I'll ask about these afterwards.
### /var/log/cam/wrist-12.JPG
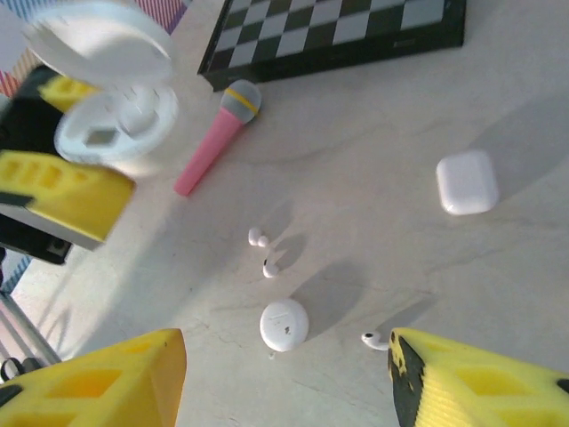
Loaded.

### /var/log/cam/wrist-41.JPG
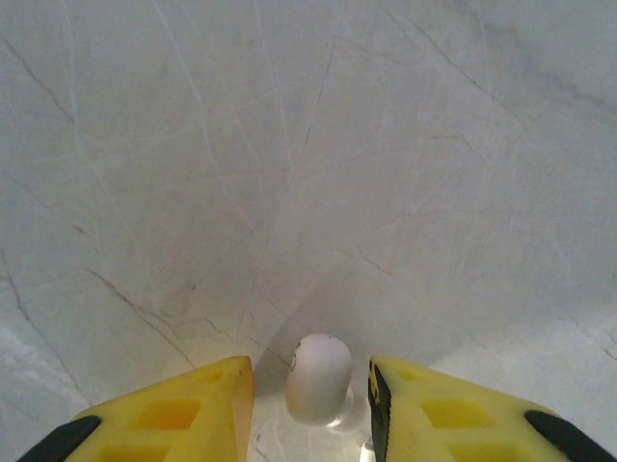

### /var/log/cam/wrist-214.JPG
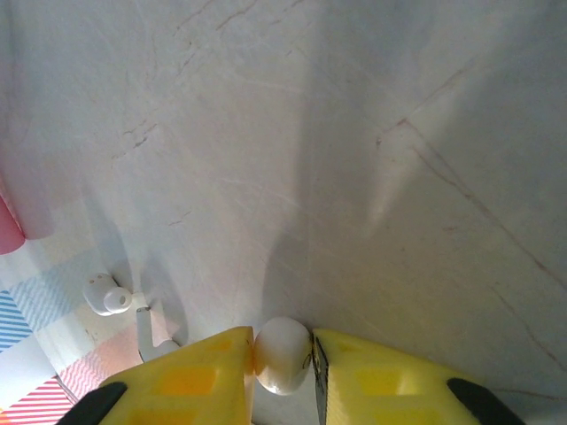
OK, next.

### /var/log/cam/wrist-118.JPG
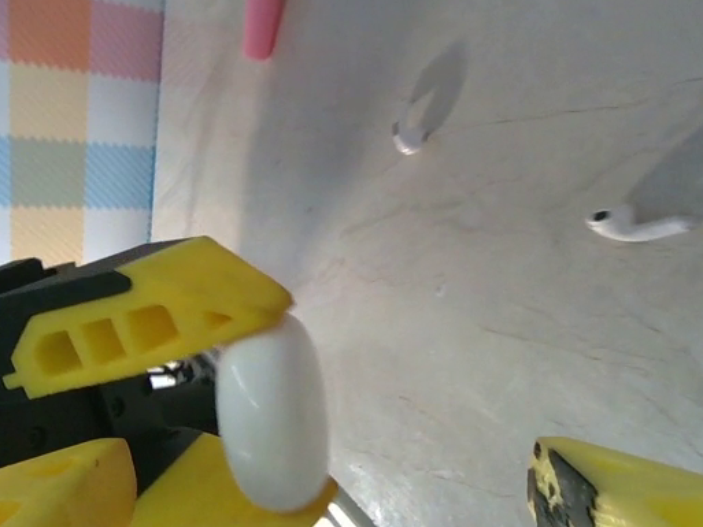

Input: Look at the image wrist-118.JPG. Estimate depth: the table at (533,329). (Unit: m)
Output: The table at (533,329) sits about 0.246 metres away.
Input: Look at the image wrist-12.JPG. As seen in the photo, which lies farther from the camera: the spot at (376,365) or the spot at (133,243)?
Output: The spot at (133,243) is deeper.
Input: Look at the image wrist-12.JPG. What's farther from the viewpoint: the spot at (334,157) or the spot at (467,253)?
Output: The spot at (334,157), by depth.
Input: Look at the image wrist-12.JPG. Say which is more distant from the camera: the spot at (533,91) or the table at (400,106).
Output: The table at (400,106) is further.
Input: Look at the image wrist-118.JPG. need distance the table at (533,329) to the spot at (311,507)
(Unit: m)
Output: Around 0.149 metres, point to point.
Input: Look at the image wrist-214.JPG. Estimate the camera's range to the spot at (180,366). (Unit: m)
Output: I'd say 0.070 metres.
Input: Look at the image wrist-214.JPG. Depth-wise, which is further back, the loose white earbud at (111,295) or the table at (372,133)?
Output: The loose white earbud sits farther back.
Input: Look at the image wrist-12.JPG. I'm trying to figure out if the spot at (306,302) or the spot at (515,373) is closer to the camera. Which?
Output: The spot at (515,373), by the look of it.
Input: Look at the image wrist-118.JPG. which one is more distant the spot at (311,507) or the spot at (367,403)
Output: The spot at (367,403), it's more distant.
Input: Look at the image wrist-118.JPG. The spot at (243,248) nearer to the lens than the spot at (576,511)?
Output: No.
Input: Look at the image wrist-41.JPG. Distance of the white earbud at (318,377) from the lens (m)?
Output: Somewhere near 0.086 metres.
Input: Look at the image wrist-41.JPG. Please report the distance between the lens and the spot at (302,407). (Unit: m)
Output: It's roughly 0.086 metres from the lens.
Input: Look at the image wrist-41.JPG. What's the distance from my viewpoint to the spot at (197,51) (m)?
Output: 0.083 metres, roughly.
